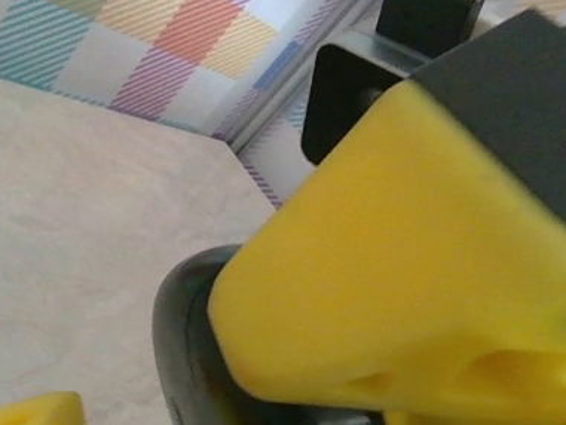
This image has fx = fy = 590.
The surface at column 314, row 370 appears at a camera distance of 6.1 centimeters.
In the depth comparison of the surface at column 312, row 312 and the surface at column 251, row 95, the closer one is the surface at column 312, row 312.
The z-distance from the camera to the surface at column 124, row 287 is 43.8 centimeters.
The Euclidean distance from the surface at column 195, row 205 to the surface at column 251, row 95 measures 28.6 centimeters.
